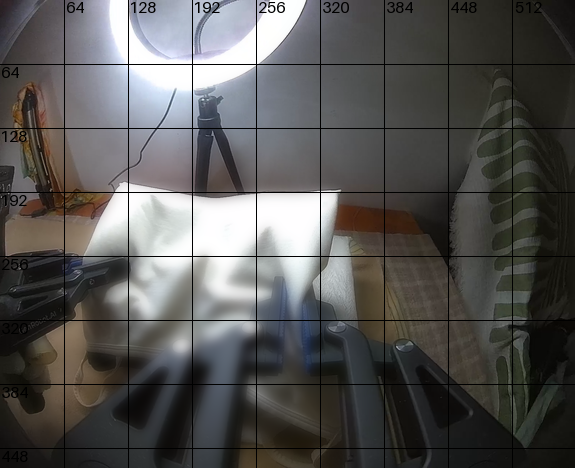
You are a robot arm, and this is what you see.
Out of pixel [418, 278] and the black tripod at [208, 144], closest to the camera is the black tripod at [208, 144].
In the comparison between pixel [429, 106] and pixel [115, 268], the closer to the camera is pixel [115, 268].
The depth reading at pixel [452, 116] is 0.303 m.
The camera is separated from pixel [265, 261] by 0.130 m.
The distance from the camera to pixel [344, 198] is 0.446 m.
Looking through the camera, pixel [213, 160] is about 0.348 m away.
